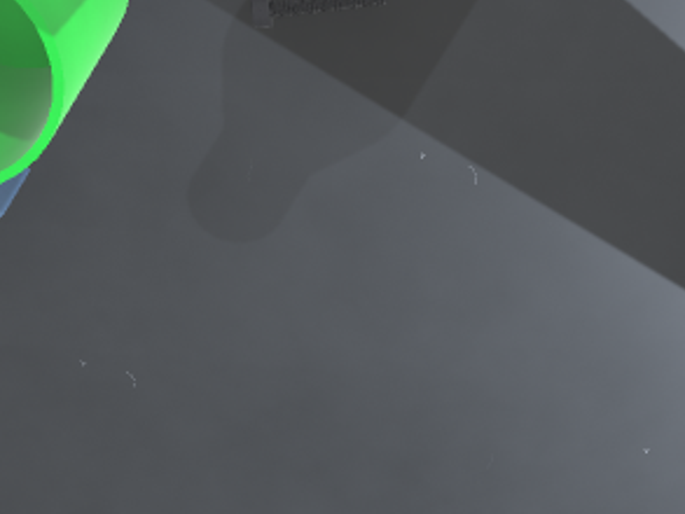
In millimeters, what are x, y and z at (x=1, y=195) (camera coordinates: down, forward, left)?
(-21, 452, 114)

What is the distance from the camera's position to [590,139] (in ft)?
1.499

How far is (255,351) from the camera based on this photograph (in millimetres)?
509

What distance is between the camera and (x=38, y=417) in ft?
1.740

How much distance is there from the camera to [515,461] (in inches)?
20.84

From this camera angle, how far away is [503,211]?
18.63 inches

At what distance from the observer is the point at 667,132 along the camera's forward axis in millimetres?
454

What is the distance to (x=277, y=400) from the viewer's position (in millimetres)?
520

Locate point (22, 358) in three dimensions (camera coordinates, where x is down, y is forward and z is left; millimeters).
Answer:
(38, 517, 121)

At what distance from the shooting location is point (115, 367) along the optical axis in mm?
517

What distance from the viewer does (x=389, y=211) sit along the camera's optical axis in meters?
0.476

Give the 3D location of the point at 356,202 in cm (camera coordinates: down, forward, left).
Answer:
(-2.0, 47.5, -0.5)
